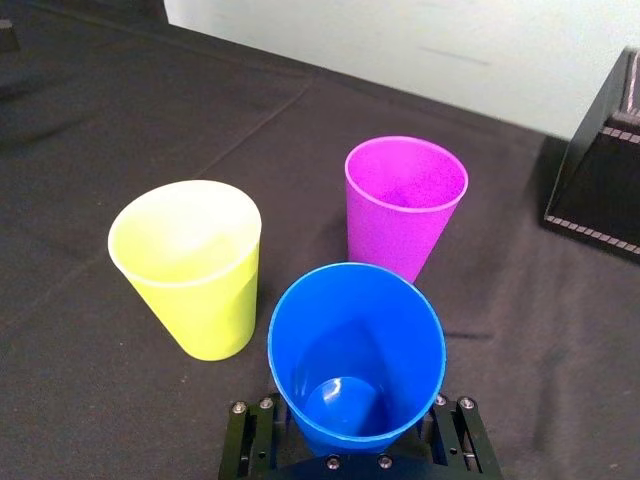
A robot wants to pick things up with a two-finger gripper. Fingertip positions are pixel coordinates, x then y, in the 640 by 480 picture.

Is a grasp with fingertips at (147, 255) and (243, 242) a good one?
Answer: No

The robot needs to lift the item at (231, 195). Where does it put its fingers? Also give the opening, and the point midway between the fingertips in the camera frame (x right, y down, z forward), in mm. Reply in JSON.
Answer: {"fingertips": [[105, 298], [282, 246]], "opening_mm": 85, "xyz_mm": [-60, 12, 190]}

